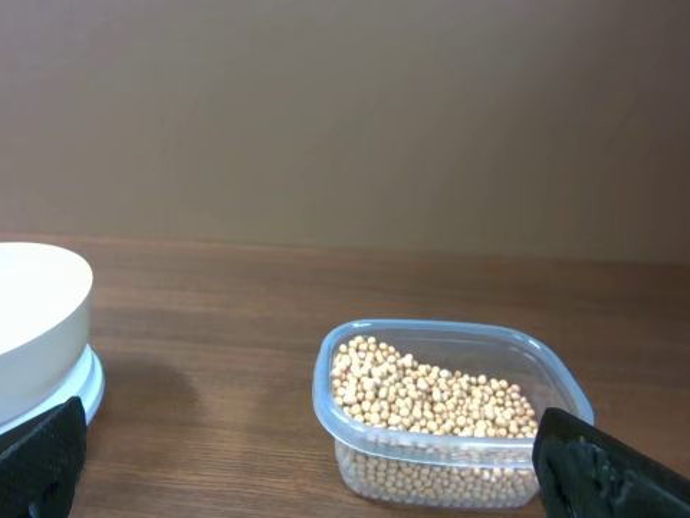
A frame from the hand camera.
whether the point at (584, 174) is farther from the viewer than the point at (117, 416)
yes
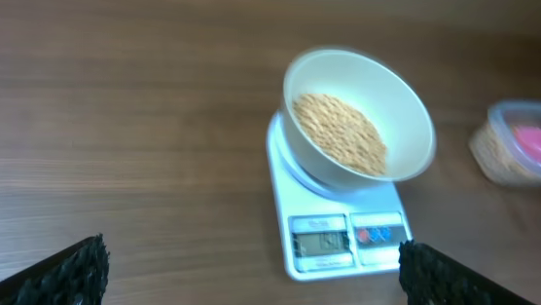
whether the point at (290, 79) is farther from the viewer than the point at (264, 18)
no
